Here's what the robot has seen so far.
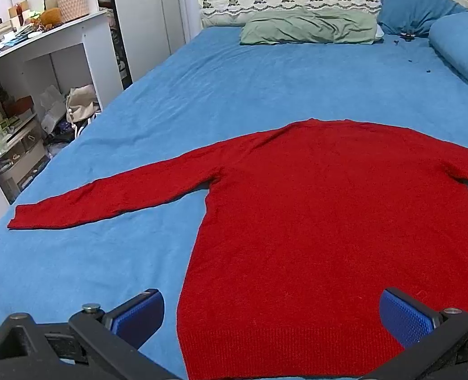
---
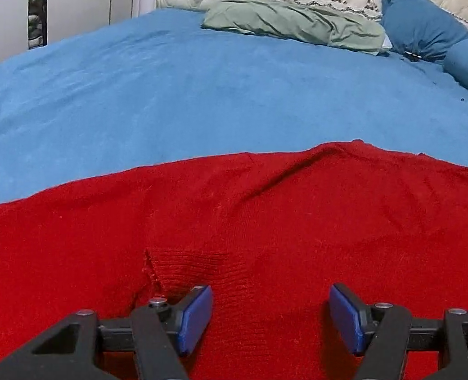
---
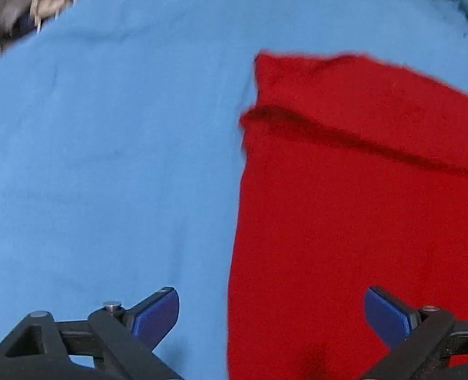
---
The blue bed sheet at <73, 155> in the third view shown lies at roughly 32.1 cm from the camera.
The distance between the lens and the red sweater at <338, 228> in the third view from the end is 45.4 cm.
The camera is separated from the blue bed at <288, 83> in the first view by 95.7 cm.
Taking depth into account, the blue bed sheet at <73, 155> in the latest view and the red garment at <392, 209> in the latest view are 32.7 cm apart.
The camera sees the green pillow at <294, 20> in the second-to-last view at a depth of 99.9 cm.
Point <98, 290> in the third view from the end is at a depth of 42.9 cm.
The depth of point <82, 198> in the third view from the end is 60.2 cm.
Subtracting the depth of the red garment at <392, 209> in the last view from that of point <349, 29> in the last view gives 31.5 cm.
